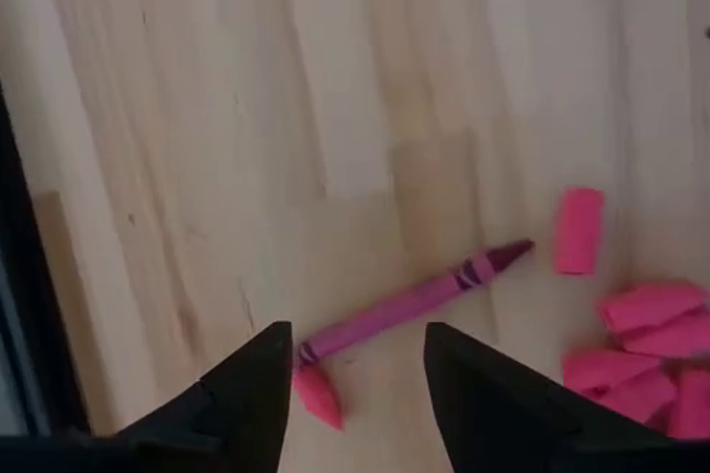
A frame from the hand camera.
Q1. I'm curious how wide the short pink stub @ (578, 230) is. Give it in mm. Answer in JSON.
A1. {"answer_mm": 11}

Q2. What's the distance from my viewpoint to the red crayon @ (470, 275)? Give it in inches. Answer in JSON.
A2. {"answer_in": 5.6}

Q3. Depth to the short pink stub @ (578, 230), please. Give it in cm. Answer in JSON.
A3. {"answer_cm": 13.0}

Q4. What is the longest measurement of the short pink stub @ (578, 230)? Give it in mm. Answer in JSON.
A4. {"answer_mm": 24}

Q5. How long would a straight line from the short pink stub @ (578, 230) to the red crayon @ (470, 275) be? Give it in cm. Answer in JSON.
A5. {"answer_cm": 3.2}

